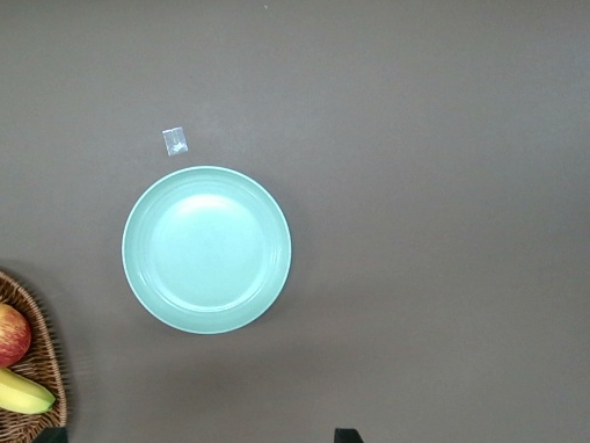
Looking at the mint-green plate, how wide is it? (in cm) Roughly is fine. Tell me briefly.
About 20 centimetres across.
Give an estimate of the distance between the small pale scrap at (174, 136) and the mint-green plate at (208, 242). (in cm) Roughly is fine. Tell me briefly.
Around 13 centimetres.
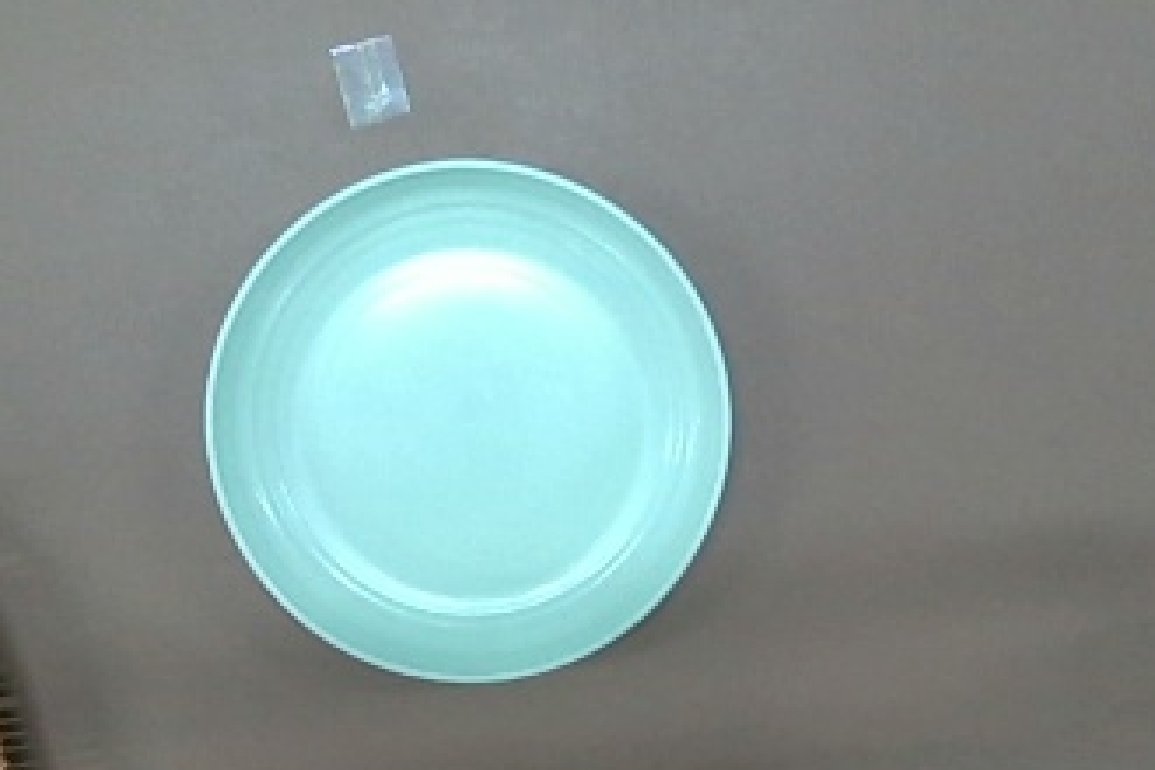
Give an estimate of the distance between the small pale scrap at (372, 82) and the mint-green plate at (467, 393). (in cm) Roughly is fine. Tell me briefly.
Around 12 centimetres.
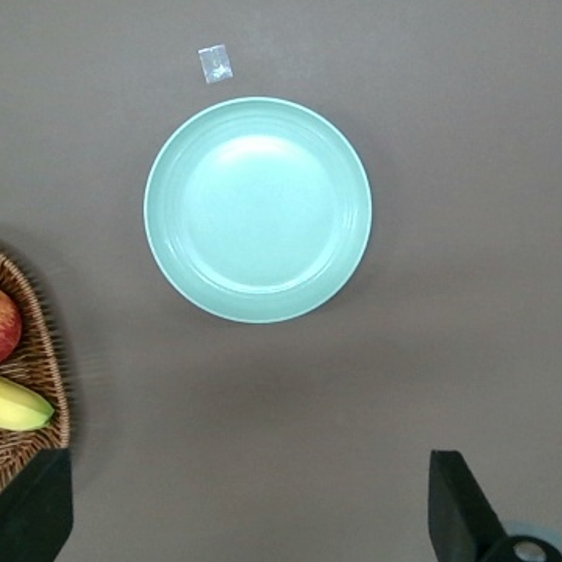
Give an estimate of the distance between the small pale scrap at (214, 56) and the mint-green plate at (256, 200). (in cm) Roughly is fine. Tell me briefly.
Around 13 centimetres.
